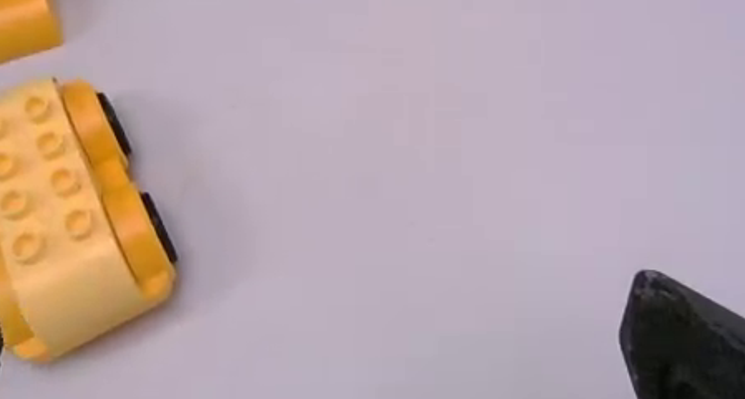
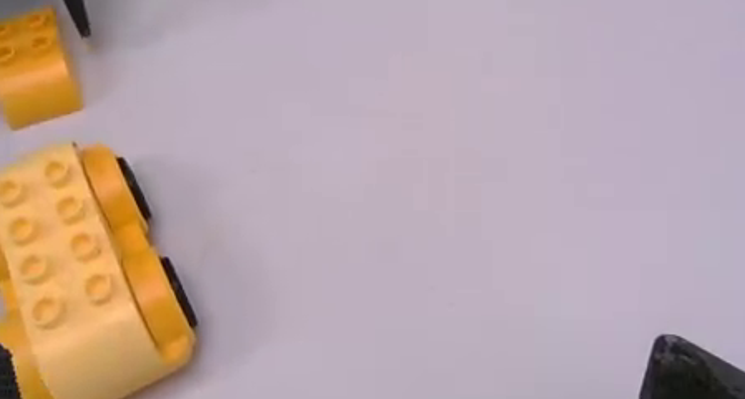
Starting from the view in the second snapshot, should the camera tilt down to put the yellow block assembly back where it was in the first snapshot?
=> yes
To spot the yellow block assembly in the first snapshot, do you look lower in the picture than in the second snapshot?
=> no
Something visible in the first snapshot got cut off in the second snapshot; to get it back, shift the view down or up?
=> down
